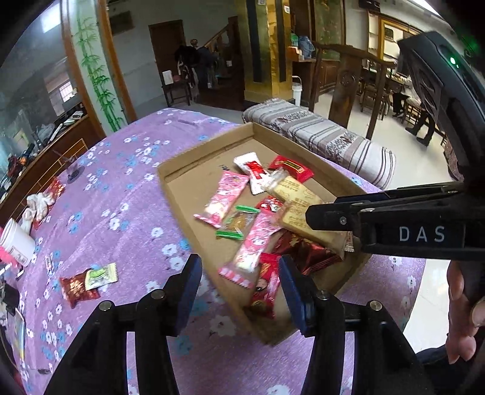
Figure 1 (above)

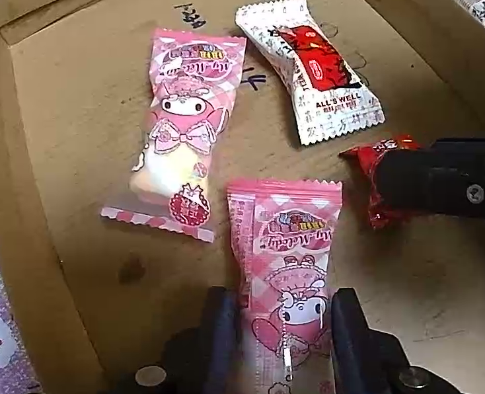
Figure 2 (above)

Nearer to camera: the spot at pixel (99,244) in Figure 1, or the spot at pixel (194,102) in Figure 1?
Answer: The spot at pixel (99,244) in Figure 1
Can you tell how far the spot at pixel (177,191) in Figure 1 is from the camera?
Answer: 11.8in
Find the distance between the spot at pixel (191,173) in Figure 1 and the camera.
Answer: 12.7in
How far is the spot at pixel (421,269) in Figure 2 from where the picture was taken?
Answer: 5.6in
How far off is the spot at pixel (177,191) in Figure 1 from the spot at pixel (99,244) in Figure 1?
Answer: 6.7in
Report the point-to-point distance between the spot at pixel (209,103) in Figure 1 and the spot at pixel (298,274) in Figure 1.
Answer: 121.6in
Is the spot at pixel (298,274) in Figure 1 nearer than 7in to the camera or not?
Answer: Yes
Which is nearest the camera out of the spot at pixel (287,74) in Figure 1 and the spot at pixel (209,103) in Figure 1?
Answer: The spot at pixel (287,74) in Figure 1
